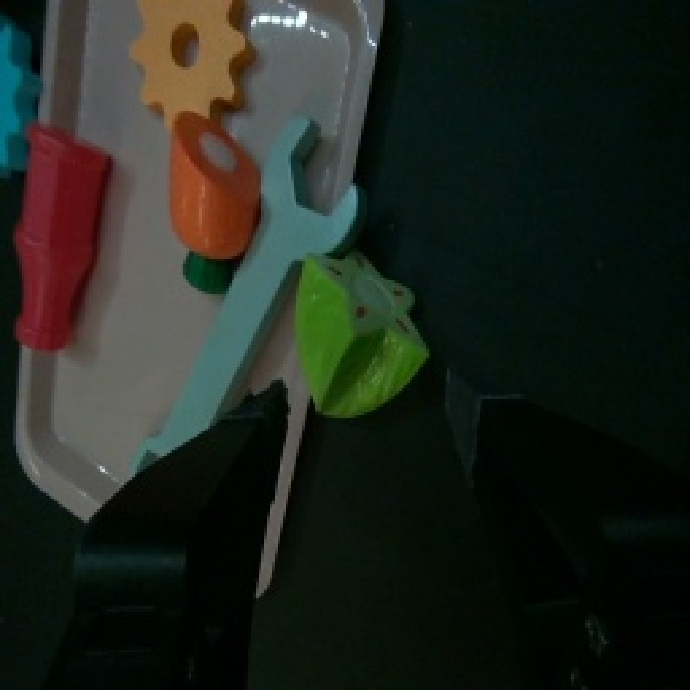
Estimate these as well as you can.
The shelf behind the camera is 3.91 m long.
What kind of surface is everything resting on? A dark, almost black surface
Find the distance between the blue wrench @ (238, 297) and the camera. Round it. The depth is 22 cm.
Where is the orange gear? On the tray
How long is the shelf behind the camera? The shelf behind the camera is 3.91 m long.
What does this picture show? A dark gripper reaches toward a bright green toy piece at the edge of a pale tray that holds a toy wrench, a toy carrot piece, an orange gear and a red toy part.
